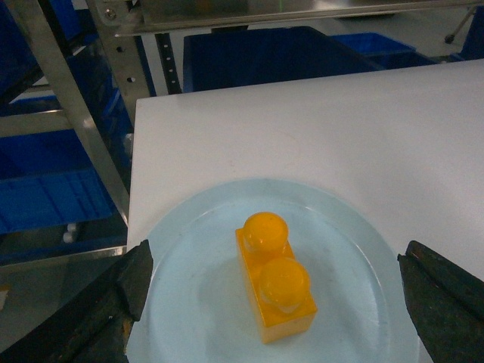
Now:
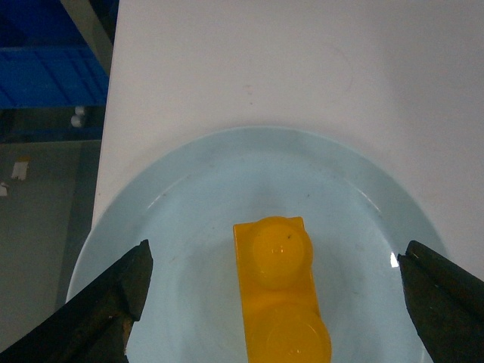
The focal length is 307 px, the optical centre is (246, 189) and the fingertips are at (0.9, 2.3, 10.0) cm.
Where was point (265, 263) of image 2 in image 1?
[259, 235]
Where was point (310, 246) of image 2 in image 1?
[287, 225]
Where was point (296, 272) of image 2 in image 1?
[279, 237]
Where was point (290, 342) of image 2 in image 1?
[281, 270]
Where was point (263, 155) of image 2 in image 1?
[247, 199]
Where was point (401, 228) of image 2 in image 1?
[354, 234]
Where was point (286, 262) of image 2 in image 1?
[272, 232]
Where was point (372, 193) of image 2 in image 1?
[328, 214]
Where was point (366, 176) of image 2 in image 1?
[321, 202]
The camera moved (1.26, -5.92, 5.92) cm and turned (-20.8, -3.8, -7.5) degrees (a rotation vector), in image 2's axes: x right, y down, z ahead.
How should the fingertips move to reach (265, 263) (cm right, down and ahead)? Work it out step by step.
Match in image 1: (259, 235)
Lens distortion: small
With the camera's turn undone = (259, 235) rotated by (20.8, 3.8, 7.5) degrees = (281, 125)
Shift in y = 125 - 263 = -138 px
Pixels from centre = 125 - 189 = -64 px
Depth = (focal length * move down - pixels from centre * move ahead) / shift = (307 * (-5.92) - (-64) * 5.92) / (-138) = (-1817.44 - (-378.88)) / (-138) = -1438.56 / (-138) = 10.4 cm
Right of the camera = (x - centre x) * depth / focal length = (265 - 246) * 10.4 / 307 = 0.6 cm
Down from the camera = (y - centre y) * depth / focal length = (263 - 189) * 10.4 / 307 = 2.5 cm
Offset = (right, down, depth) - fingertips = (0.6, 2.5, 10.4) - (0.9, 2.3, 10.0) = (-0.3, 0.2, 0.4) cm
Between the fingers? yes
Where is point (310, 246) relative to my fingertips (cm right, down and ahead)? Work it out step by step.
Match in image 1: (287, 225)
Lens distortion: small
With the camera's turn undone = (287, 225) rotated by (20.8, 3.8, 7.5) degrees = (311, 119)
Shift in y = 119 - 246 = -127 px
Pixels from centre = 119 - 189 = -70 px
Depth = (focal length * move down - pixels from centre * move ahead) / shift = (307 * (-5.92) - (-70) * 5.92) / (-127) = (-1817.44 - (-414.4)) / (-127) = -1403.04 / (-127) = 11.0 cm
Right of the camera = (x - centre x) * depth / focal length = (310 - 246) * 11.0 / 307 = 2.3 cm
Down from the camera = (y - centre y) * depth / focal length = (246 - 189) * 11.0 / 307 = 2.0 cm
Offset = (right, down, depth) - fingertips = (2.3, 2.0, 11.0) - (0.9, 2.3, 10.0) = (1.4, -0.3, 1.0) cm
Between the fingers? maybe
